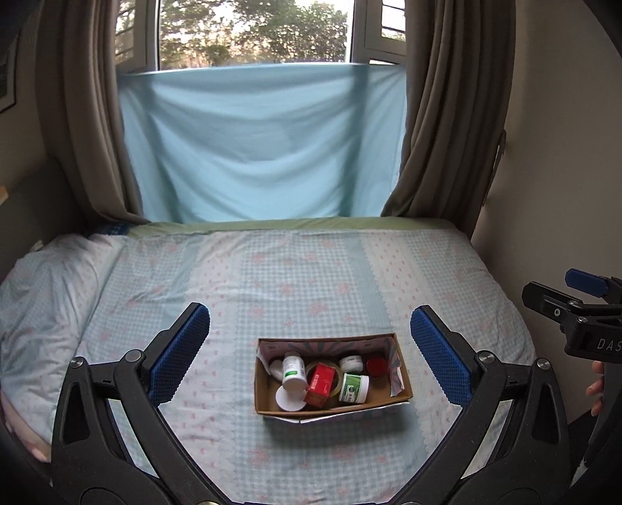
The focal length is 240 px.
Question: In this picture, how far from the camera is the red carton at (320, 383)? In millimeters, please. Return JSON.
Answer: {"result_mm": 421}

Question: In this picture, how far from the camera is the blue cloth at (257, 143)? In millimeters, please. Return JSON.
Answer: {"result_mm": 947}

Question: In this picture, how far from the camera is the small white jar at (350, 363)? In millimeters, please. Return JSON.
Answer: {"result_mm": 487}

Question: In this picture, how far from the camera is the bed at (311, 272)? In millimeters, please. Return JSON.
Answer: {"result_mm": 759}

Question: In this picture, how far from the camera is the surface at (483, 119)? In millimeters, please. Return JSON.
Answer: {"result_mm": 731}

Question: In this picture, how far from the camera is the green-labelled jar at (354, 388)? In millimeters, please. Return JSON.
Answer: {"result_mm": 427}

